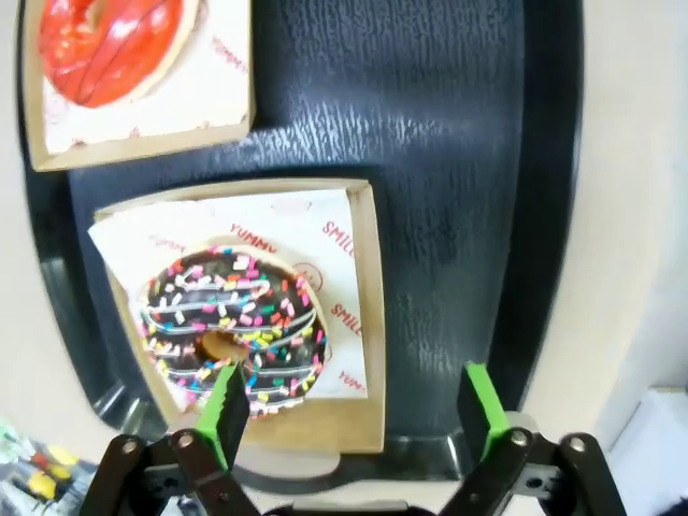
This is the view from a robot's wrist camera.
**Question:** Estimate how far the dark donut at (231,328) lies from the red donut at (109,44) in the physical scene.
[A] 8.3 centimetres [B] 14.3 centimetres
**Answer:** [B]

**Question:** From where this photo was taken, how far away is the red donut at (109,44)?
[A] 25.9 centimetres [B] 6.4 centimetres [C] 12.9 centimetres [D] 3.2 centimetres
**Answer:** [C]

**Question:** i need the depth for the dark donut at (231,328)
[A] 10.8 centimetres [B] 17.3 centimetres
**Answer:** [B]

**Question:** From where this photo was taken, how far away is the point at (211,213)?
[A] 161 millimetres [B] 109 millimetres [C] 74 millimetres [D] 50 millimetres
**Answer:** [A]

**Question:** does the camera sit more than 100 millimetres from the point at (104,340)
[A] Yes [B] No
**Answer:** [A]

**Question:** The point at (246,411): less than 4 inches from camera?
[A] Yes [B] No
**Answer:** [B]

